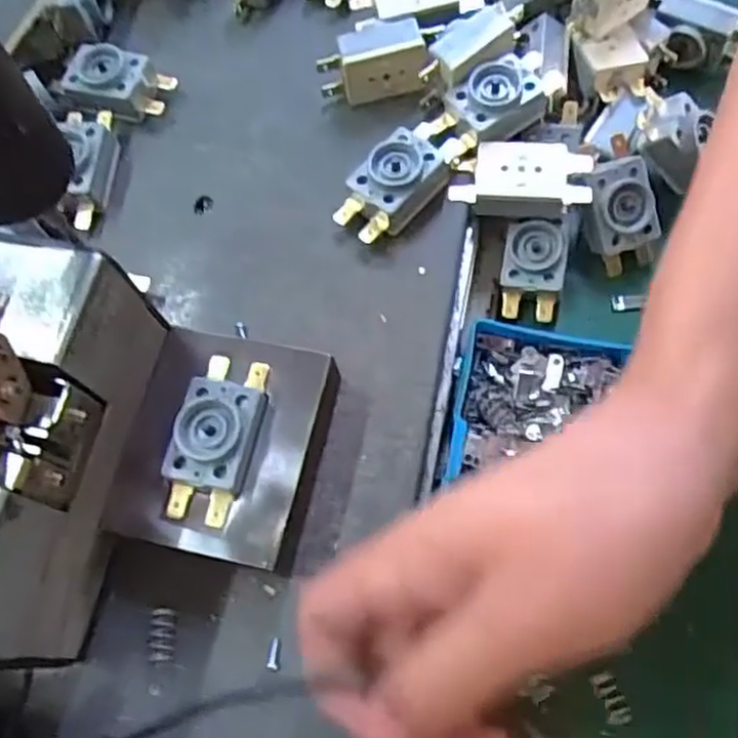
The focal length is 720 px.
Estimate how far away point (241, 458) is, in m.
0.26
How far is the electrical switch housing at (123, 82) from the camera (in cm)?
34.5
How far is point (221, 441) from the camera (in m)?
0.25
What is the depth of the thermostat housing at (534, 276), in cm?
32.3
